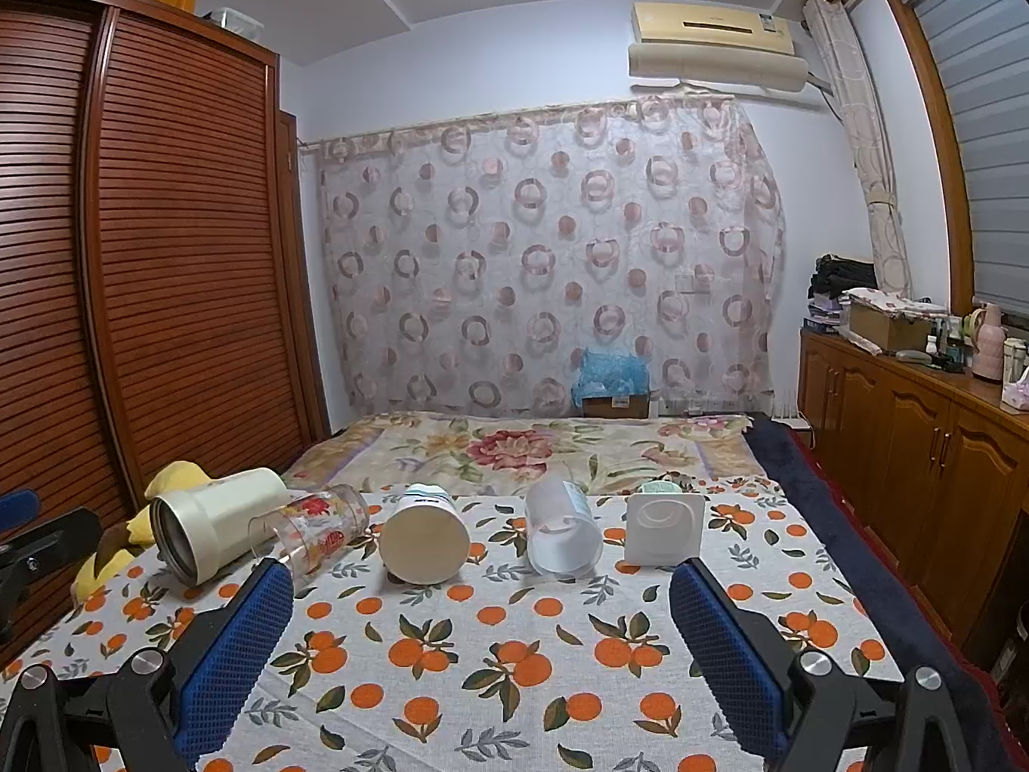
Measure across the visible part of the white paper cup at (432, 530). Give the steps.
True size ≈ 7.1 cm
Edges: (378, 549), (463, 521)
Size in the image = √((463 - 378)² + (549 - 521)²) = 89 px
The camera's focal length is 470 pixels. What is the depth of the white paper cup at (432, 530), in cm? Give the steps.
Distance = focal length · true size / size in the image = 470 · 7.1 / 89 = 37.5 cm
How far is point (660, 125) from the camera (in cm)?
172.0
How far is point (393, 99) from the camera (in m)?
1.97
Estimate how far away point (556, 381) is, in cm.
226.6
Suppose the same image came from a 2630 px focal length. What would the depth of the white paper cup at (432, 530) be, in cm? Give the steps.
Distance = focal length · true size / size in the image = 2630 · 7.1 / 89 = 209.8 cm
